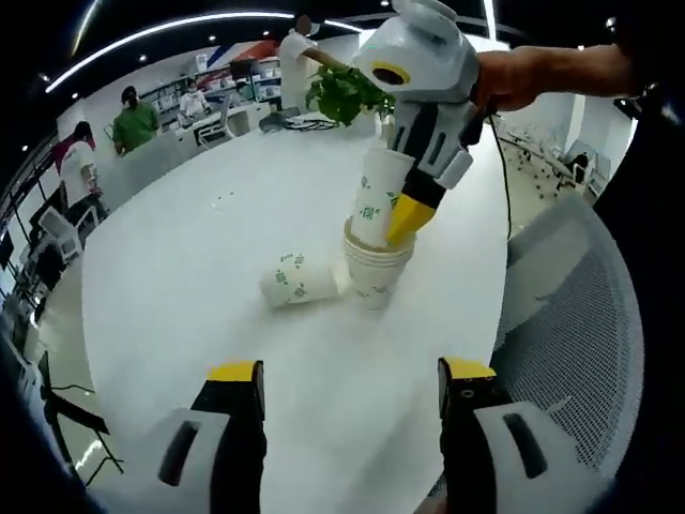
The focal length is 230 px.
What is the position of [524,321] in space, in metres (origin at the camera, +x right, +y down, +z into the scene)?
(0.327, 0.119, 0.313)

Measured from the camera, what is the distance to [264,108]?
2527 mm

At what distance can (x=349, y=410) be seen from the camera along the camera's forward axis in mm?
185

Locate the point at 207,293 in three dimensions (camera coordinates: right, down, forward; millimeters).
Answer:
(-206, 53, 282)

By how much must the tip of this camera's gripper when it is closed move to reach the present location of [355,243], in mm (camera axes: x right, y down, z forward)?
(9, -63, 85)

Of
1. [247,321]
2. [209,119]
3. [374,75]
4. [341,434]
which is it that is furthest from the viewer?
[209,119]

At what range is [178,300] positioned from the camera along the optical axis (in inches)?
10.65

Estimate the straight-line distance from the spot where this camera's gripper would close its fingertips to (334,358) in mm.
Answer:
117

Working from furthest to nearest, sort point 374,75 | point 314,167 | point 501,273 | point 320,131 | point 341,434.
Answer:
point 320,131, point 314,167, point 501,273, point 341,434, point 374,75

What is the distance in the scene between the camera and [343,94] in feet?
2.087

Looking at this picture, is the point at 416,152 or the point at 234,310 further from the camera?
the point at 234,310

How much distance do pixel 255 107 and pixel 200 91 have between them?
1.565m

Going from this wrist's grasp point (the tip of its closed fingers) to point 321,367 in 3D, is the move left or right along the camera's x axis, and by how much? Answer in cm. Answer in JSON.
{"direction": "left", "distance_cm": 2.6}

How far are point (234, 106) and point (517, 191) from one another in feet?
14.517

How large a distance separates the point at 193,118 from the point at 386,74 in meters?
4.044

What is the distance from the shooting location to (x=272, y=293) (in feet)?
0.807

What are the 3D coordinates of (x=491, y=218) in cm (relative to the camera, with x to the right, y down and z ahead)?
(30.6, -8.2, 41.0)

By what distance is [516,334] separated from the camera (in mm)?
315

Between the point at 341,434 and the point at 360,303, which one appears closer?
the point at 341,434

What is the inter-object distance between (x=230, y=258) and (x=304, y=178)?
28.5 centimetres

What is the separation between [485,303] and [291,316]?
0.848ft

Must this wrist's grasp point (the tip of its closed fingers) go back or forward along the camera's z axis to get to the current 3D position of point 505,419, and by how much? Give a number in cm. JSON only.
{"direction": "back", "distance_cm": 7.7}

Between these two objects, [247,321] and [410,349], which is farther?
[247,321]

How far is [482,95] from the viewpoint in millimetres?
115

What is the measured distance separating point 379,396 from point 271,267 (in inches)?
7.25

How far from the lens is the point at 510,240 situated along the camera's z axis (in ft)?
1.206

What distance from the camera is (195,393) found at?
0.180 meters
